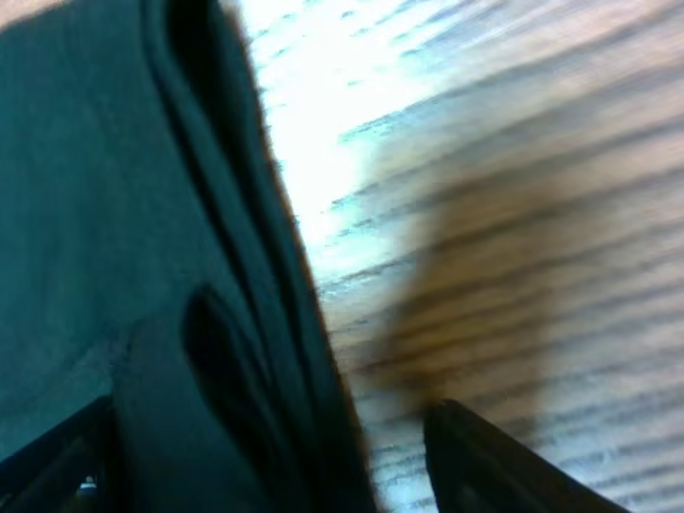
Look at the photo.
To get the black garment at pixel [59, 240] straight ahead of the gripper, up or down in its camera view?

up

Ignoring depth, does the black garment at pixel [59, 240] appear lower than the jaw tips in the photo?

no

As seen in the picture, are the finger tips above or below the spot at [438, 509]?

above

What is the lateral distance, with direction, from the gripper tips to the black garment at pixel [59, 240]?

left 5.2 centimetres

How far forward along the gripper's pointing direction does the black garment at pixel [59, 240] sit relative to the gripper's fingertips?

3.0 centimetres

